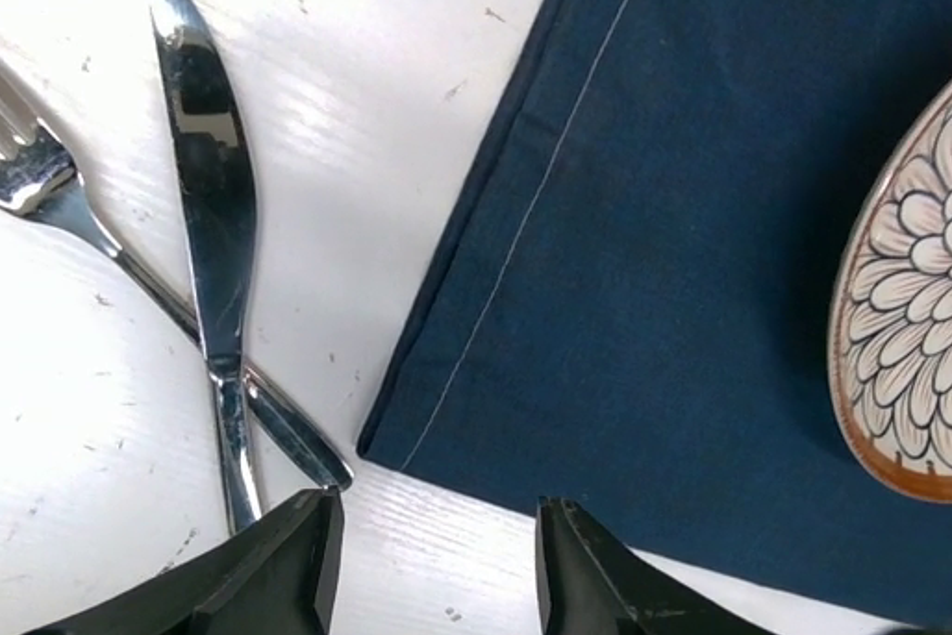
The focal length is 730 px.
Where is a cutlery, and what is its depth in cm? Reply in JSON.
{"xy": [213, 163], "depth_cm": 22.0}
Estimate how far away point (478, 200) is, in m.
0.250
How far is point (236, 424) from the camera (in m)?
0.255
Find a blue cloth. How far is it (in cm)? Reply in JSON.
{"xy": [613, 347], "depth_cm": 28.7}
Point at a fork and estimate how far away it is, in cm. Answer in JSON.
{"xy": [0, 143], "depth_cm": 20.0}
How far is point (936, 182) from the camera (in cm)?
27.6
